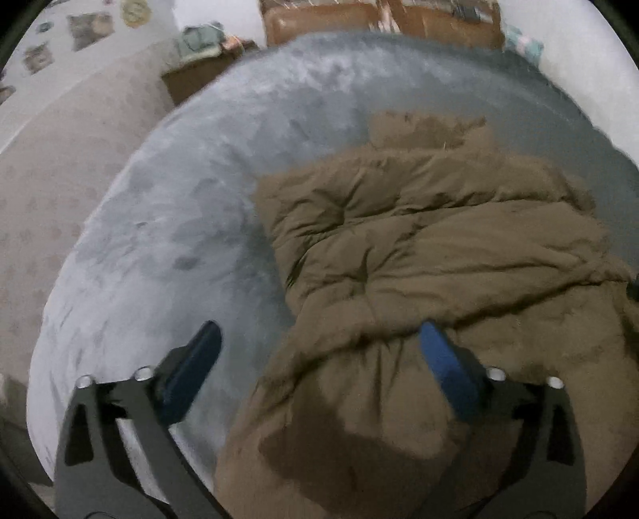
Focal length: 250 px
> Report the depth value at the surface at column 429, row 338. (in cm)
I'd estimate 9.8 cm.
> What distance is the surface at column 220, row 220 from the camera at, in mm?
Close to 241 mm.
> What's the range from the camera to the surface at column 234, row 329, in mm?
Approximately 176 mm.
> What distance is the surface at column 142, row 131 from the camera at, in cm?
About 111.3 cm from the camera.
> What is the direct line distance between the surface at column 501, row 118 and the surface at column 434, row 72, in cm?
Roughly 35.6 cm in a straight line.
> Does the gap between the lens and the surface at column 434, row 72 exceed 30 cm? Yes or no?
yes
